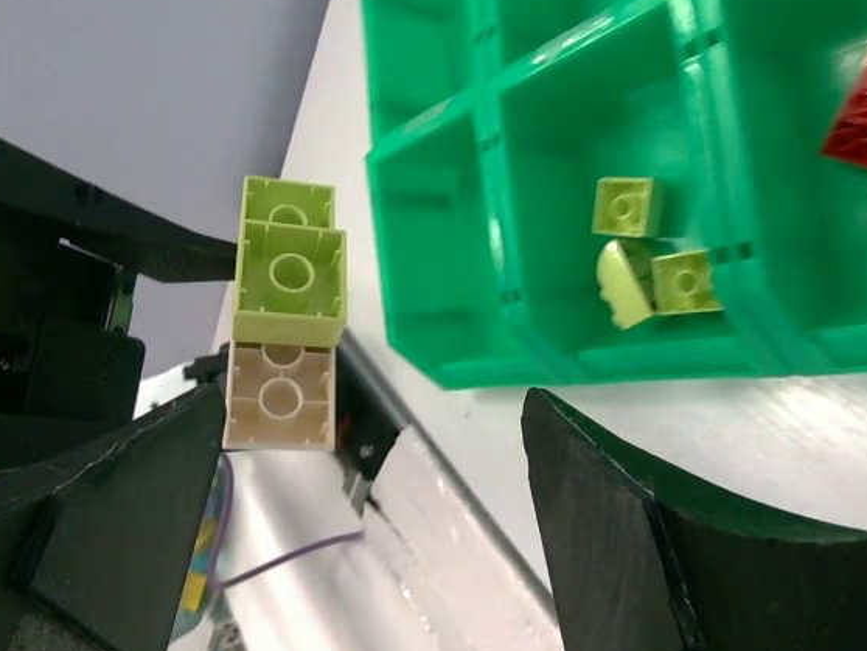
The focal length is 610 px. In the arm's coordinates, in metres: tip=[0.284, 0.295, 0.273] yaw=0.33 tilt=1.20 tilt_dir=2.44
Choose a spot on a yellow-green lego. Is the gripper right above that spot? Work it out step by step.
Yellow-green lego: pixel (682, 277)
Going straight down, the gripper lands at: (762, 376)
Error right in the picture ≈ -0.042 m
Error up in the picture ≈ 0.051 m
Picture right, in the arm's axes = (cos(yaw), sin(yaw)) = (cos(0.33), sin(0.33)) = (0.946, 0.324)
Picture up, in the arm's axes = (-sin(yaw), cos(yaw)) = (-0.324, 0.946)
Move = error right × picture right + error up × picture up = -0.042 × (0.946, 0.324) + 0.051 × (-0.324, 0.946) = (-0.056, 0.035) m
New position = tip + move = (0.284, 0.295) + (-0.056, 0.035) = (0.228, 0.330) m
Length of the move = √((-0.056)² + 0.035²) = 0.066 m
Lined up (within 0.02 m)? 0.066 ≥ 0.02, so no
